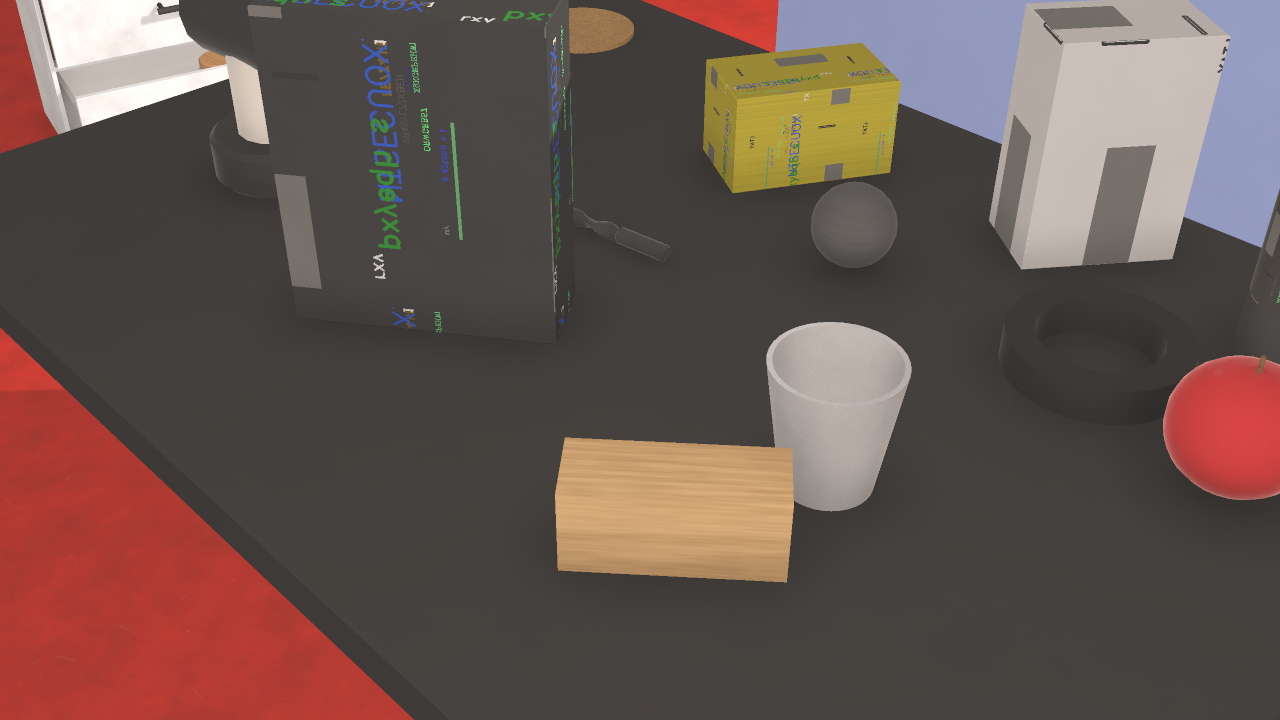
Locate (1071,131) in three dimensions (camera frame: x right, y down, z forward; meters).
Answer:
(0.271, -0.143, 0.896)

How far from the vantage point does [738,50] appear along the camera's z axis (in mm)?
1244

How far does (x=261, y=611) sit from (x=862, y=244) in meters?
0.965

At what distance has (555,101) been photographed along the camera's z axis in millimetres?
803

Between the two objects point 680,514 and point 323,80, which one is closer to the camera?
point 680,514

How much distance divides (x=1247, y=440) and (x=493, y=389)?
41.2cm

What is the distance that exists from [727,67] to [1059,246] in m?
0.270

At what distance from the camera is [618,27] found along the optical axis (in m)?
1.273

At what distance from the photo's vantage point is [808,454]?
732 mm

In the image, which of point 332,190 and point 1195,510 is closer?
point 1195,510

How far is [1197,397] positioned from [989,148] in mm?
400

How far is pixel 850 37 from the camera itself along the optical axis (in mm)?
1621

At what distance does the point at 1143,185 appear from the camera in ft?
3.043

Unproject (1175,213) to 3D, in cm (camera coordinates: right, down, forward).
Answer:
(35.4, -9.7, 94.4)

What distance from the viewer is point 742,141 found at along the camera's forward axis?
101.3 cm

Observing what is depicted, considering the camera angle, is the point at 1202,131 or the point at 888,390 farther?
the point at 1202,131

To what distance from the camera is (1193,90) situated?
0.891 m
